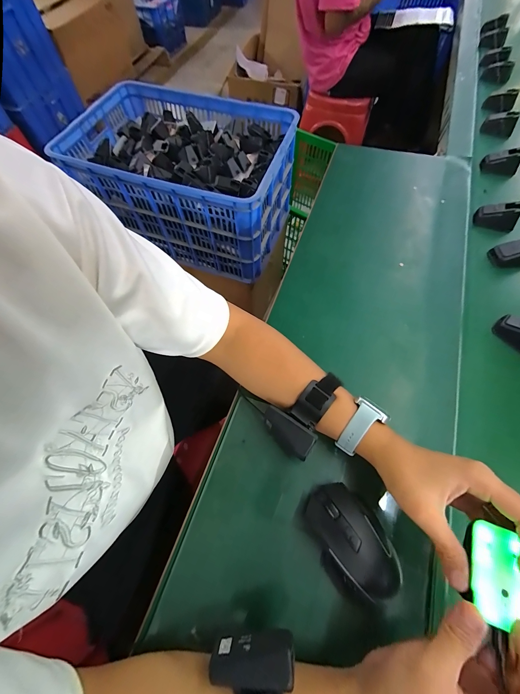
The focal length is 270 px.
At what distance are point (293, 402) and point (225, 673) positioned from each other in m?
0.241

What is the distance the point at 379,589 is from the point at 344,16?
1.749 metres

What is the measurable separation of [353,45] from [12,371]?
5.470 feet

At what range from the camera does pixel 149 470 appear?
0.386m

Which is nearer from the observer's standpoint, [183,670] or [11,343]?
[11,343]

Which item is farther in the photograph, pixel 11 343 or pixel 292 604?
pixel 292 604

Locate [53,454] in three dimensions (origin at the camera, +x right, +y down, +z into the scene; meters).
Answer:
(-0.213, 0.110, 0.282)

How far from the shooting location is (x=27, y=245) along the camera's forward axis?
0.184 m

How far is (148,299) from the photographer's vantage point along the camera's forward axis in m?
0.272

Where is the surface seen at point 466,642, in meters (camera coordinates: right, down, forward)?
(0.154, 0.219, 0.204)

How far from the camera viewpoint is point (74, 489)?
284mm

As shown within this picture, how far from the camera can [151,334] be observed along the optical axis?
0.962 ft

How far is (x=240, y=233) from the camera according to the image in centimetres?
72.2

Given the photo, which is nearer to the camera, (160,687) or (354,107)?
(160,687)

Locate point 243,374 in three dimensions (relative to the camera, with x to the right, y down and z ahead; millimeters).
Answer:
(-23, 37, 376)

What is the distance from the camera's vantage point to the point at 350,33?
110.3 cm

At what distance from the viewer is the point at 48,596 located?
252 mm

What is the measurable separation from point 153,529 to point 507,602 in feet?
1.830

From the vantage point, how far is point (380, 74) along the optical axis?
1.268 m

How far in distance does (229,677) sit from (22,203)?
15.31 inches

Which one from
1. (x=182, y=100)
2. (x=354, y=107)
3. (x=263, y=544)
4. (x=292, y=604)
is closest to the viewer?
(x=292, y=604)

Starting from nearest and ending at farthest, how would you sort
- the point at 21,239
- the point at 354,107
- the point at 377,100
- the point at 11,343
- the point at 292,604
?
the point at 21,239 < the point at 11,343 < the point at 292,604 < the point at 354,107 < the point at 377,100
